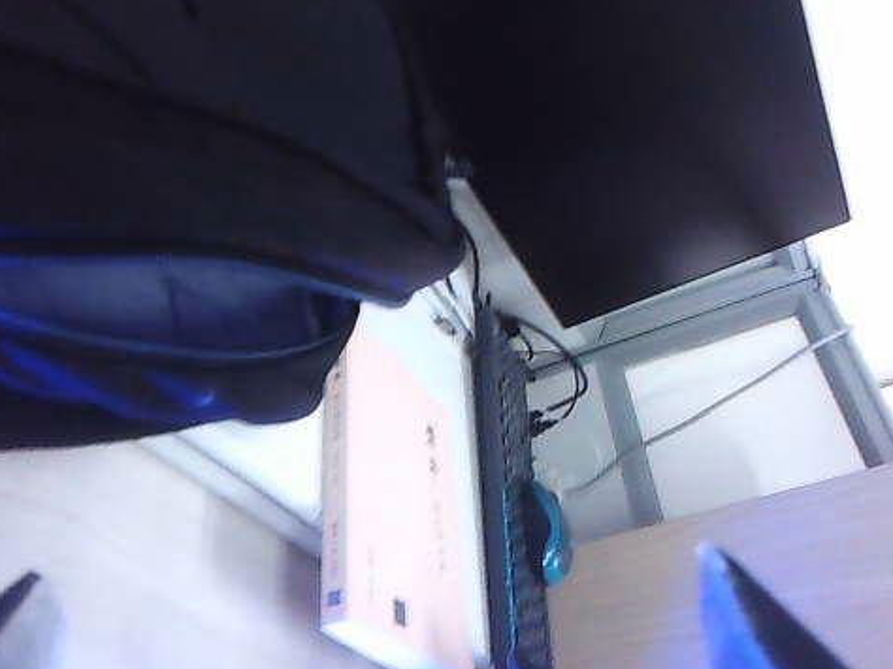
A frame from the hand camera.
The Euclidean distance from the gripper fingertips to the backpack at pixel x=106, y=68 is 21.4 centimeters.
